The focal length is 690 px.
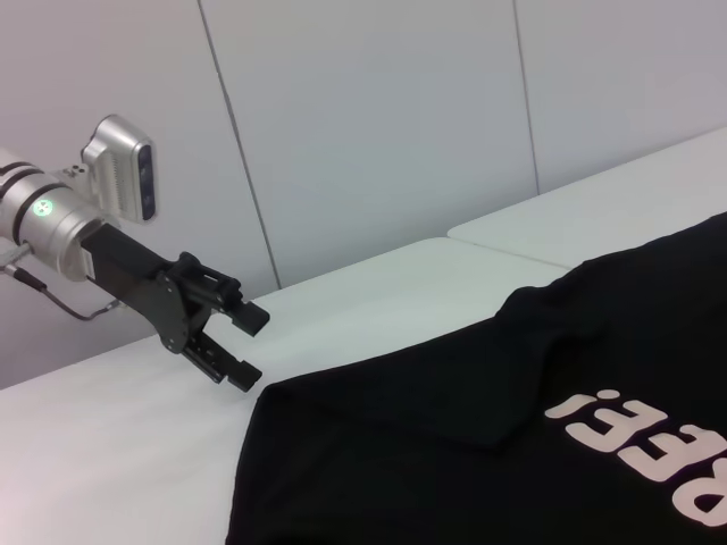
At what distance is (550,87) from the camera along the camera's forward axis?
3.176ft

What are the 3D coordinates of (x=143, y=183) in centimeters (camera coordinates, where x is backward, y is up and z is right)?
(-52.9, 6.9, -17.3)

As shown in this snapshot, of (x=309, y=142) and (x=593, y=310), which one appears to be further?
(x=309, y=142)

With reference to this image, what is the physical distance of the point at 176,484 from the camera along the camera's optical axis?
1.541 ft

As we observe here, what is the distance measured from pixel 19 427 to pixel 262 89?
455 millimetres

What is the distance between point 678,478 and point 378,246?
0.607m

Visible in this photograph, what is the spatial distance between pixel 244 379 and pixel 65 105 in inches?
16.34

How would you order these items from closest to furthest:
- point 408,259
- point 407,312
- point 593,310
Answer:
point 593,310, point 407,312, point 408,259

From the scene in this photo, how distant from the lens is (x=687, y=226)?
2.346 ft

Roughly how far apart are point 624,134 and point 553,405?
2.297ft

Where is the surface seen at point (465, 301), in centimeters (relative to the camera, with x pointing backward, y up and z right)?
(-66.0, -2.6, 9.1)

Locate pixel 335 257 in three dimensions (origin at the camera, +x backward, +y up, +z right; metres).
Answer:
(-0.914, 0.022, -0.046)

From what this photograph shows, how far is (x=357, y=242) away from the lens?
0.919 meters

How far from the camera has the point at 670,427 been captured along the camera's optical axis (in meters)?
0.403

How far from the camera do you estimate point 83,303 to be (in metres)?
0.811

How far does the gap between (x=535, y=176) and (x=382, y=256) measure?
286 mm

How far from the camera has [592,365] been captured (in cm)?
49.0

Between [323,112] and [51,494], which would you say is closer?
[51,494]

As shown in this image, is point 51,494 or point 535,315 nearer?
point 51,494

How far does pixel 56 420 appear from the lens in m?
0.610

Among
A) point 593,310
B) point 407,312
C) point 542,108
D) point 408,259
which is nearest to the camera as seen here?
point 593,310

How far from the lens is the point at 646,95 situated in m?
1.030

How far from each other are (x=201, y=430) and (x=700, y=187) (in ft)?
2.121
